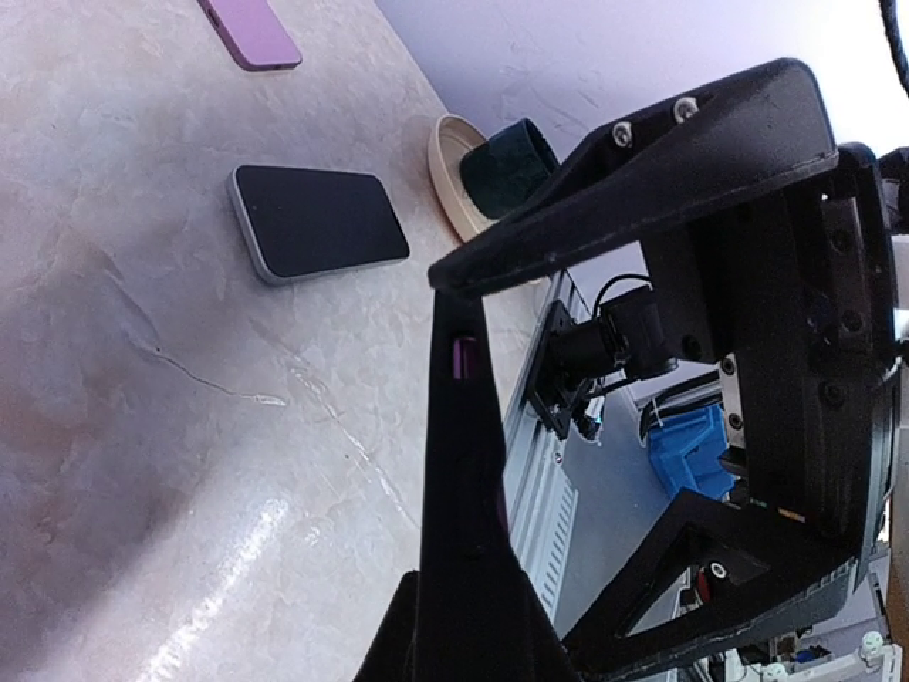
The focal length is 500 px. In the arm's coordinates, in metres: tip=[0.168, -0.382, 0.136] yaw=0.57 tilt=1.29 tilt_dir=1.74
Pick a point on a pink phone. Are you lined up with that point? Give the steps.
Pink phone: at (260, 46)
Where the gripper would land if lowered vertically: (192, 600)
Gap right in the image ≈ -0.077 m (measured parallel to the ground, though from here the point appears right of the landing spot)
Gap up in the image ≈ 0.332 m
Image right, in the arm's axes = (cos(yaw), sin(yaw)) = (cos(0.57), sin(0.57)) = (0.842, 0.540)
Image up, in the arm's axes = (-sin(yaw), cos(yaw)) = (-0.540, 0.842)
Move = gap right · image right + gap up · image up = -0.077 · (0.842, 0.540) + 0.332 · (-0.540, 0.842) = (-0.244, 0.238) m
New position = tip + move = (0.168, -0.382) + (-0.244, 0.238) = (-0.076, -0.144) m
Length of the move = √((-0.244)² + 0.238²) = 0.341 m
Lined up (within 0.02 m)? 0.341 ≥ 0.02, so no
